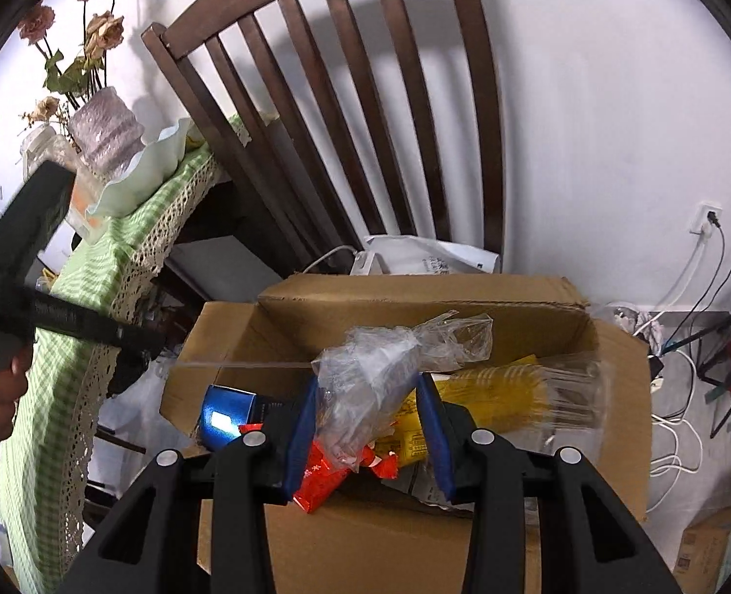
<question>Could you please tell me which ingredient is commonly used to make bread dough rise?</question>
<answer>Yeast</answer>
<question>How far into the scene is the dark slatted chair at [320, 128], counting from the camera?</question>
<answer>Its depth is about 32.3 cm.</answer>
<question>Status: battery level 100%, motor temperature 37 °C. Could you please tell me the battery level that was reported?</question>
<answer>100%</answer>
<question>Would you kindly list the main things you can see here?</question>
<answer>Cardboard box, plastic bag, packets, chair, tablecloth, flowers, cables, gripper</answer>
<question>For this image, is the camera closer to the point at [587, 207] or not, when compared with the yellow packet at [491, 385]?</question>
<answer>no</answer>
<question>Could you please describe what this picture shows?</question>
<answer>A gripper holds a crumpled clear plastic bag over an open cardboard box of packaged items, with a dark wooden chair behind it and a table with a green checked cloth to the left.</answer>
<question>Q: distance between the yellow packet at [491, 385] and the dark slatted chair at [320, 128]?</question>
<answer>Straight line: 33.8 cm.</answer>
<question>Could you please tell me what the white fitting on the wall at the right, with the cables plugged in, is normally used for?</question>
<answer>It is normally used to connect electrical devices to power.</answer>
